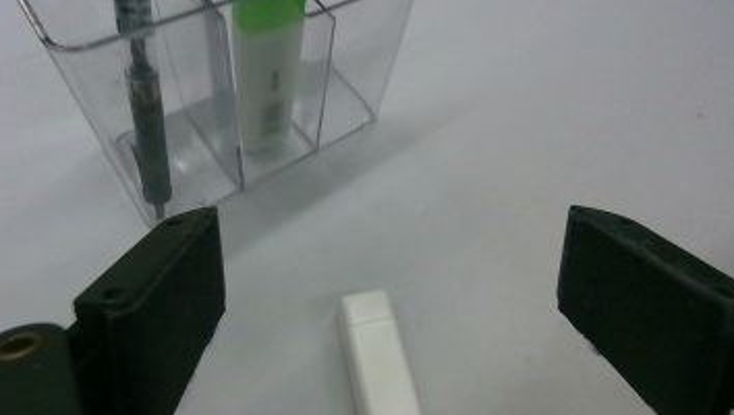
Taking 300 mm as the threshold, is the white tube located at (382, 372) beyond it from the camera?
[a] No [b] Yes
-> [a]
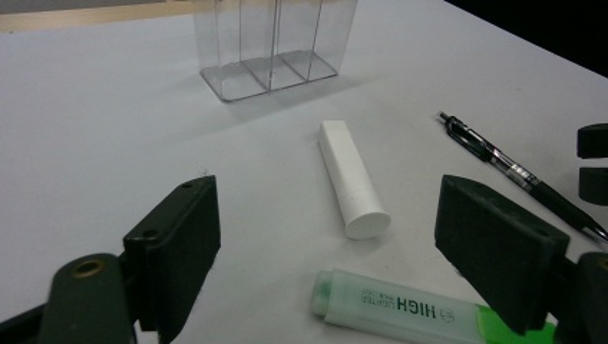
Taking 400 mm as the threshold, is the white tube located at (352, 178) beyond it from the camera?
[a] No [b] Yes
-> [a]
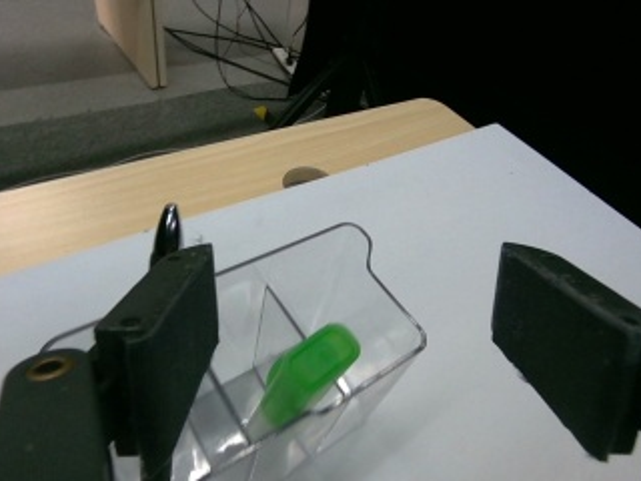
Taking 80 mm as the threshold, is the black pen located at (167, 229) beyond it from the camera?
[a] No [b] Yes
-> [b]
